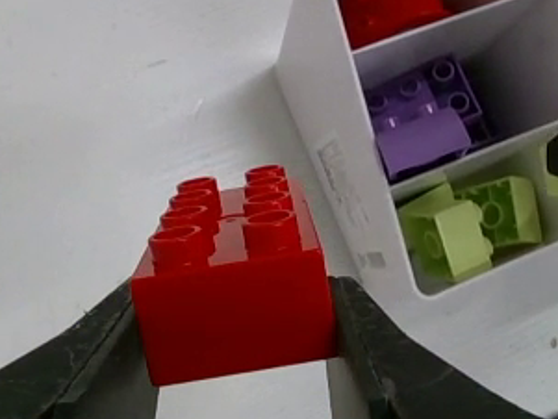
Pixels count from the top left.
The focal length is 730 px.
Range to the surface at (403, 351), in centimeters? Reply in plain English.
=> In camera coordinates, the surface at (403, 351) has a depth of 10.0 centimeters.
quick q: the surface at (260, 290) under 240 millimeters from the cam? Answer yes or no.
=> yes
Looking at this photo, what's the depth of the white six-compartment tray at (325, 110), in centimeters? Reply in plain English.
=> In camera coordinates, the white six-compartment tray at (325, 110) has a depth of 32.0 centimeters.
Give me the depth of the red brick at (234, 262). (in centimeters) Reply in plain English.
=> The range from the camera to the red brick at (234, 262) is 12.2 centimeters.
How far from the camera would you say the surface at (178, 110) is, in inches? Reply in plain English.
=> Looking through the camera, the surface at (178, 110) is about 14.7 inches away.
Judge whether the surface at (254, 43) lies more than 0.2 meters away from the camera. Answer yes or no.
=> yes
